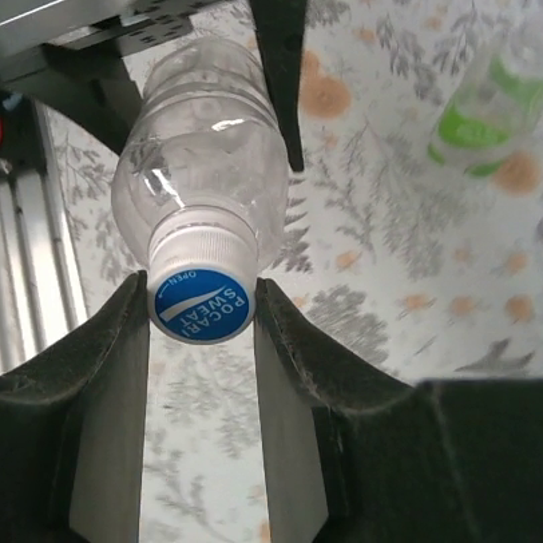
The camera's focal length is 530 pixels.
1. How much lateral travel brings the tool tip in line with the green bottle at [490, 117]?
Something like 19 cm right.
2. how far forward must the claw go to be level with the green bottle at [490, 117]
The green bottle at [490, 117]: 20 cm.
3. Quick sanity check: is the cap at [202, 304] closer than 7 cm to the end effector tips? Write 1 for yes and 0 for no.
1
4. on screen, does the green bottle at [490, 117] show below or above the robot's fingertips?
The green bottle at [490, 117] appears above the robot's fingertips in the camera image.
